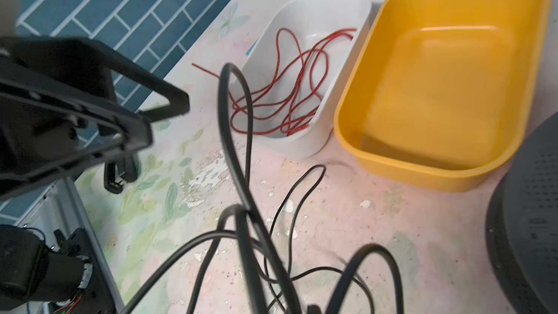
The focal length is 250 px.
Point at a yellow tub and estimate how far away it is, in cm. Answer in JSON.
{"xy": [433, 108], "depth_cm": 30.7}
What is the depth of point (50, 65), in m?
0.157
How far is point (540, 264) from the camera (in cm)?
16.4
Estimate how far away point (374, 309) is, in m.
0.248
